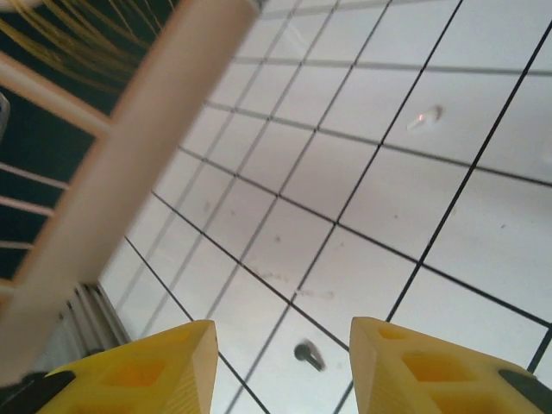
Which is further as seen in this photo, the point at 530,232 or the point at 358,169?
the point at 358,169

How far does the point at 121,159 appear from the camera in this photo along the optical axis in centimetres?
67.2

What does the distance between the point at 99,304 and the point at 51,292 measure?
128 millimetres

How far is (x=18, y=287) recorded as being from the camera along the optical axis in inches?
24.80

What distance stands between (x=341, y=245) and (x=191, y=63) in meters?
0.540

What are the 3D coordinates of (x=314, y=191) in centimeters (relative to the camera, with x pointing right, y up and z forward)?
(4.6, 2.2, 40.8)

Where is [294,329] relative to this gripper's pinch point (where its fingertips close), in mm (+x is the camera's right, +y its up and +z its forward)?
(17, -89, 261)

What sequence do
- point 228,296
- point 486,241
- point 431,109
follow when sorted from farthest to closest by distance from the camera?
point 228,296 > point 431,109 > point 486,241

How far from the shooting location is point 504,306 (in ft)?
0.827

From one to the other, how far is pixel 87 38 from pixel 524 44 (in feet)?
2.073

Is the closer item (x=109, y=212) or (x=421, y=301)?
(x=421, y=301)

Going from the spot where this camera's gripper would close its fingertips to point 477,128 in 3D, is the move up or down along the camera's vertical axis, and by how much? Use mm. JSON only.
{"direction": "up", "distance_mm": 111}

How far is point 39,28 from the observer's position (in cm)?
53.6

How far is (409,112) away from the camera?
368mm

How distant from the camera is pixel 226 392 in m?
0.374

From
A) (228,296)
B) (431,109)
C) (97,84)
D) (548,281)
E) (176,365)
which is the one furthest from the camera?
(97,84)

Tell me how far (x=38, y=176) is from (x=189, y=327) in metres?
0.655

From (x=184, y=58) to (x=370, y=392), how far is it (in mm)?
736

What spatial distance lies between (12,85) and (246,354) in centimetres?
55.0

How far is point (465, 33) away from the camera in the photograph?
36.3cm

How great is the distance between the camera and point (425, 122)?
1.151 feet

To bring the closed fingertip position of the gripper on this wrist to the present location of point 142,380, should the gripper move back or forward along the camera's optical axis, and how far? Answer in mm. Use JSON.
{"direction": "back", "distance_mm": 22}

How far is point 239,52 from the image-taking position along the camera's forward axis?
656 mm

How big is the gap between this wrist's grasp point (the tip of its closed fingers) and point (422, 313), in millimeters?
233

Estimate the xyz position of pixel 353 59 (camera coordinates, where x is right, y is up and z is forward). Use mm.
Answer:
(104, 201, 453)

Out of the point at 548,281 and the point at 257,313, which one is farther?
the point at 257,313

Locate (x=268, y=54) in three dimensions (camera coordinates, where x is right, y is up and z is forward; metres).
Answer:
(-0.012, 0.271, 0.589)
